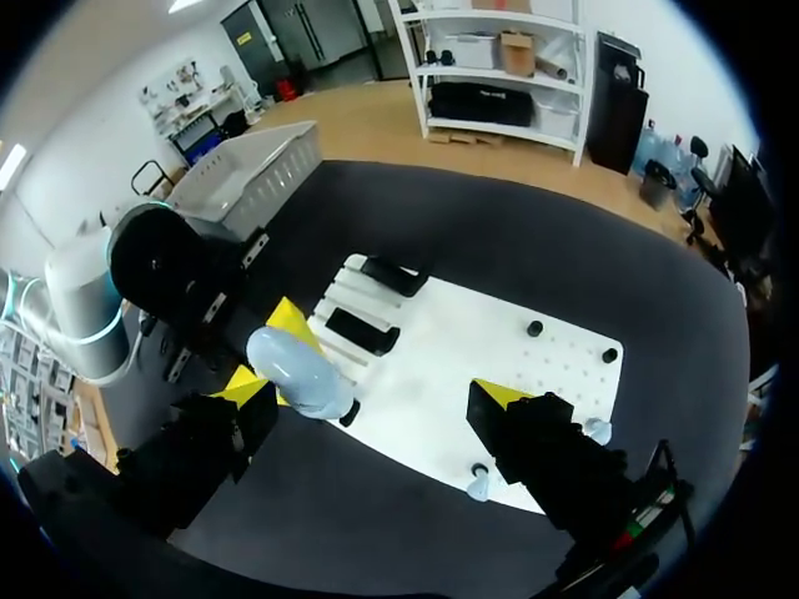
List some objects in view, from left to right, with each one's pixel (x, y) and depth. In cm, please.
white plastic basket: [244, 182], 30.6 cm
black plastic bracket: [362, 333], 20.9 cm
black plastic bracket: [405, 283], 23.1 cm
white pegboard: [413, 399], 19.6 cm
black bag: [481, 102], 135.8 cm
white metal shelf: [531, 134], 132.8 cm
black knob: [536, 327], 18.9 cm
white plastic bin: [557, 114], 110.3 cm

